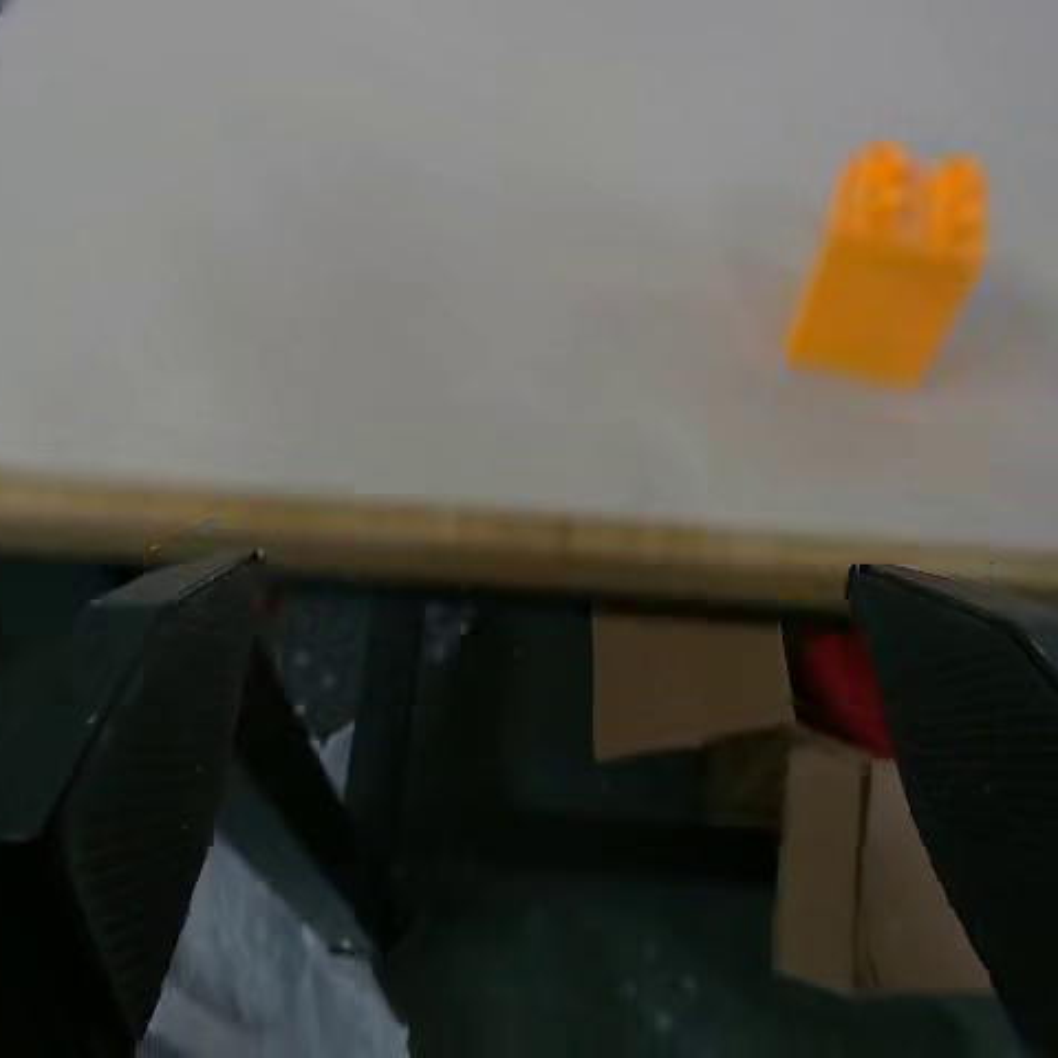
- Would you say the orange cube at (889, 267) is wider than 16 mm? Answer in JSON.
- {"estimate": true}
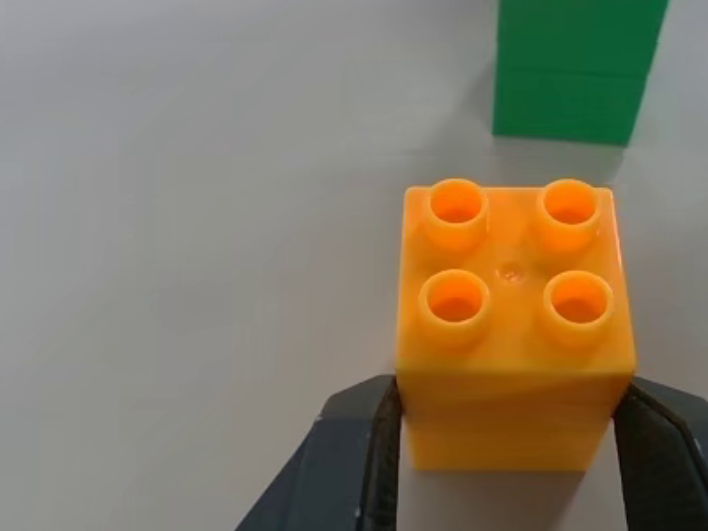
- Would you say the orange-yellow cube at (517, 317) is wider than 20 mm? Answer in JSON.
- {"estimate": true}
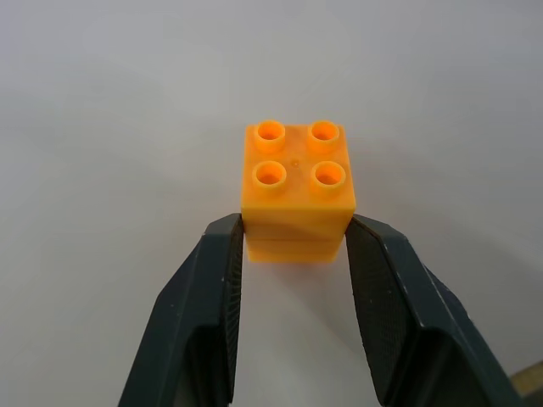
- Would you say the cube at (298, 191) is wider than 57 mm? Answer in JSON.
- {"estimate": false}
